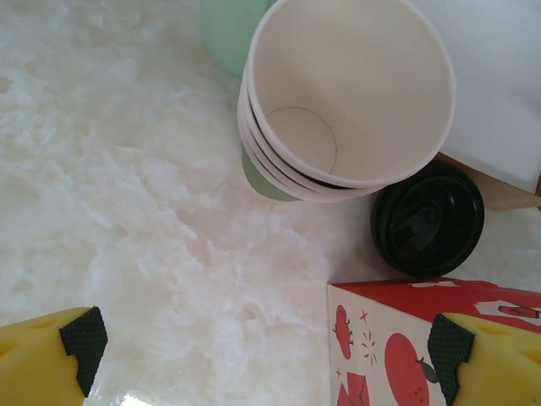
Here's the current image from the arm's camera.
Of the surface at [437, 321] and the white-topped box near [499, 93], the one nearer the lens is the surface at [437, 321].
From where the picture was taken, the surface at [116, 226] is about 26.0 cm away.
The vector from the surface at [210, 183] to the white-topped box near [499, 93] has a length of 26.0 cm.
